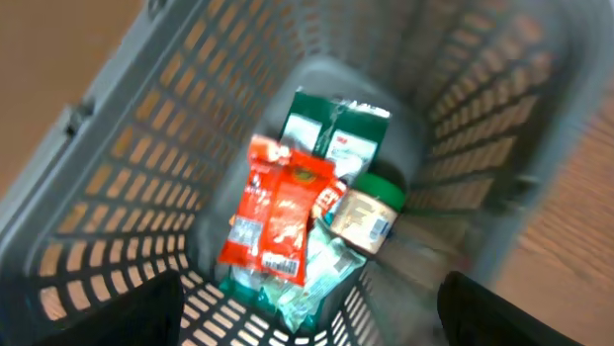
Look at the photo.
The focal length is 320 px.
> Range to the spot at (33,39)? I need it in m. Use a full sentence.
The picture puts the spot at (33,39) at a depth of 0.492m.
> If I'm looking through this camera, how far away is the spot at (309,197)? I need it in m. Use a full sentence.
The picture puts the spot at (309,197) at a depth of 0.390m.
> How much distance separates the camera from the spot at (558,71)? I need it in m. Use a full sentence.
The estimated depth of the spot at (558,71) from the camera is 0.212m.
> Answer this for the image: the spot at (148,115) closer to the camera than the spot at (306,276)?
Yes.
